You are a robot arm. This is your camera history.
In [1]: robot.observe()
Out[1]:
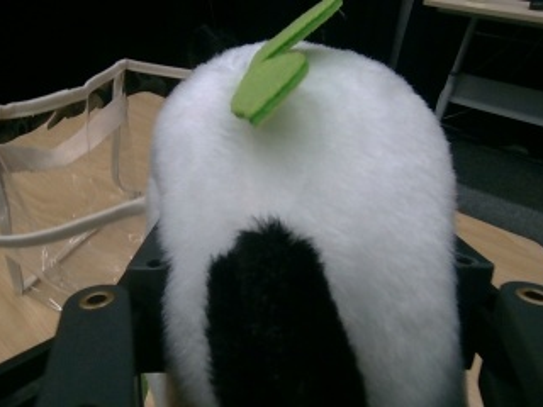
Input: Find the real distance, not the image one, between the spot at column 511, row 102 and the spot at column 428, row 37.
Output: 52cm.
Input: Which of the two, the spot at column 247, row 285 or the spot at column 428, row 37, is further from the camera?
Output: The spot at column 428, row 37.
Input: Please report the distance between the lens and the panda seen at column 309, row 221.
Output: 7cm.
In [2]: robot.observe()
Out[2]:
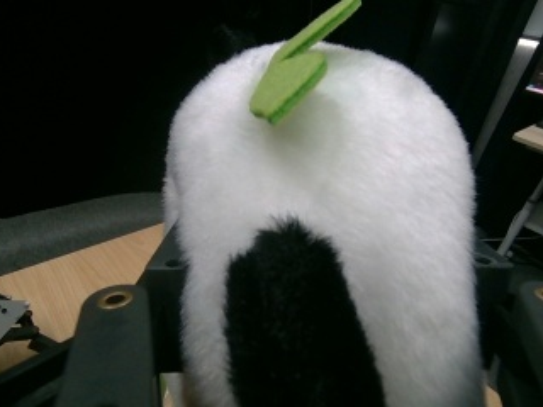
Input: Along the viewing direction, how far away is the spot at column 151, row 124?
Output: 195cm.
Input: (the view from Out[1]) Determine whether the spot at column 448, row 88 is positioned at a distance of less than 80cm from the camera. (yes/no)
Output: No.
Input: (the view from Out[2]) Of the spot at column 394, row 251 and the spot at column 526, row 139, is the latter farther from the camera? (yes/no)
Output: Yes.
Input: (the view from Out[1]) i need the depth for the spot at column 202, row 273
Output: 7cm.
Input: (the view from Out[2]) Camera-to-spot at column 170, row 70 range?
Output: 181cm.
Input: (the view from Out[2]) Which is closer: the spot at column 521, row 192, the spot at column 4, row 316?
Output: The spot at column 4, row 316.
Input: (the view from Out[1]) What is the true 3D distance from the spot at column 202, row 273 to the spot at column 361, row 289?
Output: 3cm.
